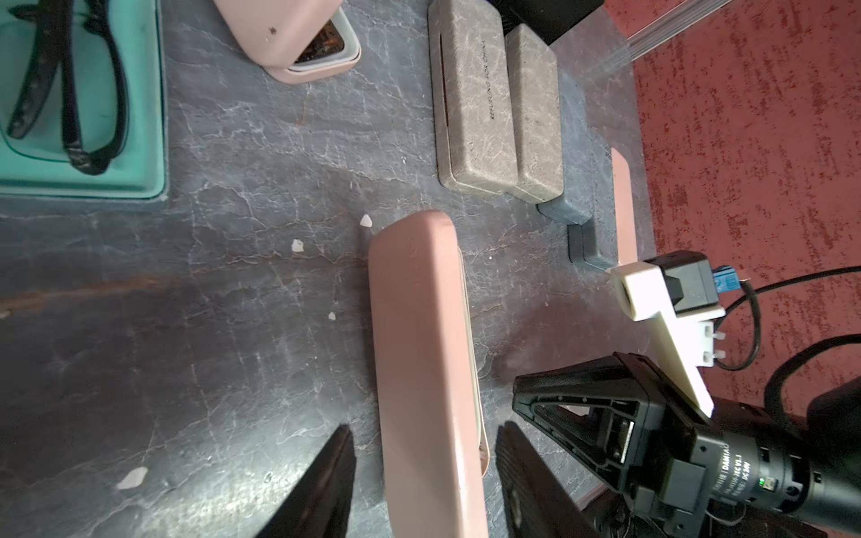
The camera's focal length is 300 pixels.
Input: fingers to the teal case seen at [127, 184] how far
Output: I estimate 14.9 centimetres.
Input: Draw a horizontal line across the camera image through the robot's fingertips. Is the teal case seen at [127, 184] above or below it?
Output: In the camera image, the teal case seen at [127, 184] is above the robot's fingertips.
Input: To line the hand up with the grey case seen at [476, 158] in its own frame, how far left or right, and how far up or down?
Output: Move 3.9 centimetres right and 5.3 centimetres up.
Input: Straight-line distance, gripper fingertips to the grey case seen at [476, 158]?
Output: Close to 19.2 centimetres.
